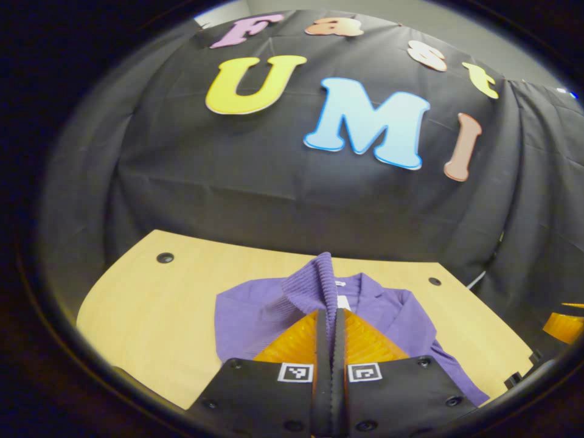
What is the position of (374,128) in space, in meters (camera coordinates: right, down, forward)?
(0.239, -0.321, 0.500)

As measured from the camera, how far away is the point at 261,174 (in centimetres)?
59.6

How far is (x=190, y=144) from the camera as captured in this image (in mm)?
610

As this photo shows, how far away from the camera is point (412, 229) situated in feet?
1.910

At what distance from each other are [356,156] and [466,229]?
22.43 inches

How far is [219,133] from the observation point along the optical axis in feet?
1.916

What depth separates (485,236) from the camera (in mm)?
529

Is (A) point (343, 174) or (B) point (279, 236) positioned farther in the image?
(B) point (279, 236)

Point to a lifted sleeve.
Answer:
[315, 281]

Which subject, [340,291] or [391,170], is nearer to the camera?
[340,291]

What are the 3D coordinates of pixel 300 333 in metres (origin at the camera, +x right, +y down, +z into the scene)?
(0.001, 0.074, 0.093)

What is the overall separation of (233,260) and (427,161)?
2.286 ft

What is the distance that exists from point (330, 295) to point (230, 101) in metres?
0.720

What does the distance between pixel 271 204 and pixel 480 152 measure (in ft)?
2.653

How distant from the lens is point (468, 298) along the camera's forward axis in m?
0.378

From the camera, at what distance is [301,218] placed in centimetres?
61.8

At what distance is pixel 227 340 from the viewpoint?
251mm

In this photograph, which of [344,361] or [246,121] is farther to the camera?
[246,121]
